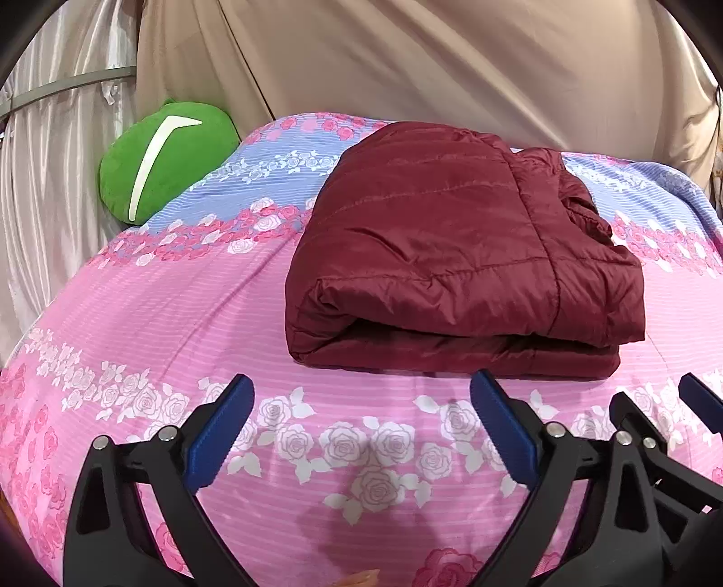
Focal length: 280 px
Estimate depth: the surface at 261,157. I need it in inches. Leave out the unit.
19.1

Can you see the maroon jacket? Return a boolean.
True

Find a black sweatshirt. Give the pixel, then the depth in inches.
No black sweatshirt in this image.

